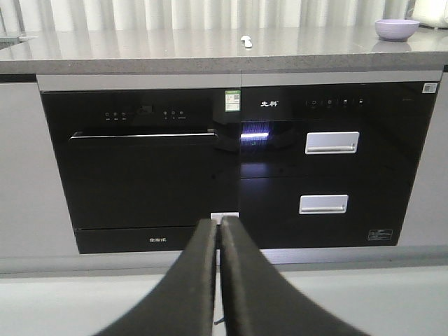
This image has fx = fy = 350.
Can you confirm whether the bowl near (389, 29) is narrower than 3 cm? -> No.
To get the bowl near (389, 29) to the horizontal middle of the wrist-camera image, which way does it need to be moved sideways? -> Left.
